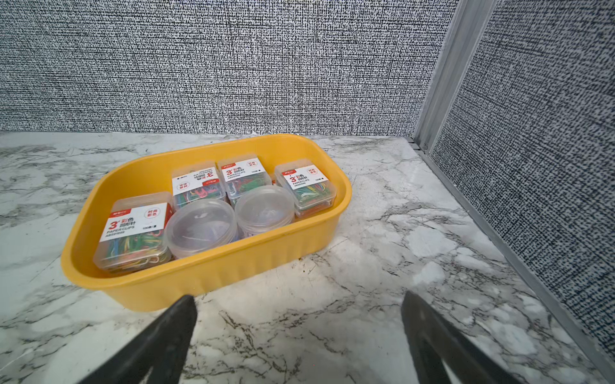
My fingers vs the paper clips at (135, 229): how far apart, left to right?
155 mm left
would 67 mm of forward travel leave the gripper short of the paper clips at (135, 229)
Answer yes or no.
yes
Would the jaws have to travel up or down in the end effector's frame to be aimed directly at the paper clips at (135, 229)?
down
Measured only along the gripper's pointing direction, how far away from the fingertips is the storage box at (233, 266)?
about 78 mm
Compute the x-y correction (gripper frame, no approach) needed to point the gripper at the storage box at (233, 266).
60 mm left, then 56 mm down
